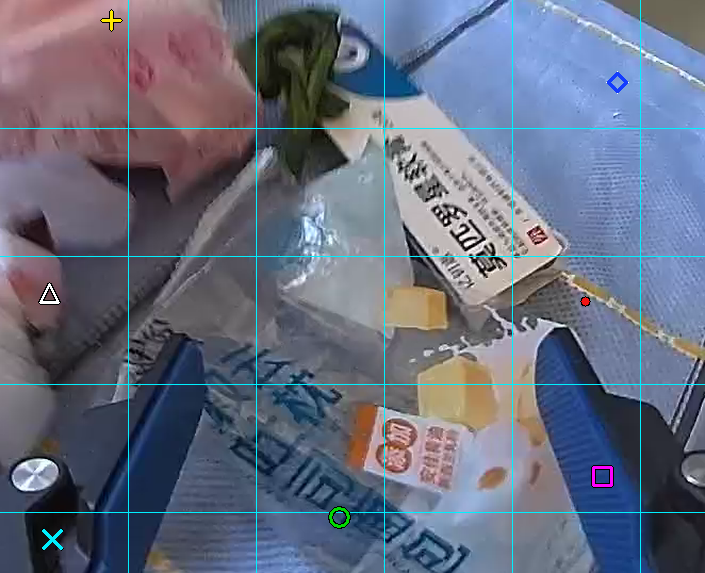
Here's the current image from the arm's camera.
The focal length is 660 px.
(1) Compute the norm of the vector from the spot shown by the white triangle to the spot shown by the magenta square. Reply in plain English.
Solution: I get 5 inches.
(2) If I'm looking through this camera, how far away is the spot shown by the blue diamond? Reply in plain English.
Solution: It's 11 inches away.
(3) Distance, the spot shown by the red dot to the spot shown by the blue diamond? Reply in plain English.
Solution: My estimate is 5 inches.
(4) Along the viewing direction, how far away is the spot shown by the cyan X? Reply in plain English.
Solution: Roughly 3 inches.
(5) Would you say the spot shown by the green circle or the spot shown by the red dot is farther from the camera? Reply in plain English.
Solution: The spot shown by the red dot is the farther one.
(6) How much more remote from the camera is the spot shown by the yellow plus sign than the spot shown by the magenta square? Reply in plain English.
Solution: About 2 inches.
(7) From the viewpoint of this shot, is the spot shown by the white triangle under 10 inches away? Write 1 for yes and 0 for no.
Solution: 1
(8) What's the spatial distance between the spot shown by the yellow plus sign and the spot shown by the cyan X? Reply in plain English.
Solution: Roughly 5 inches.
